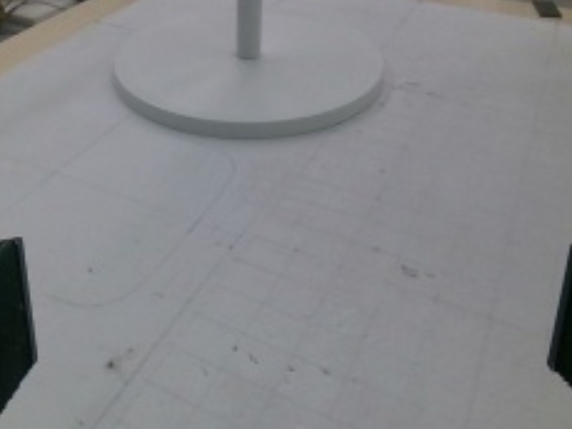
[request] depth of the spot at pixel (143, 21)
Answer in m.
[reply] About 0.507 m
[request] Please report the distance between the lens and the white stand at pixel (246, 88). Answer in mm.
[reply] About 387 mm
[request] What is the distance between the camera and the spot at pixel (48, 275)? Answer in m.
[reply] About 0.256 m
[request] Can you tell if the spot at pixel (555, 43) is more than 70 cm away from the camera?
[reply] No
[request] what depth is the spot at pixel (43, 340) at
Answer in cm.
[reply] About 22.5 cm
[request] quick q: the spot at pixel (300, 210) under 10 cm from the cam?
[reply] No
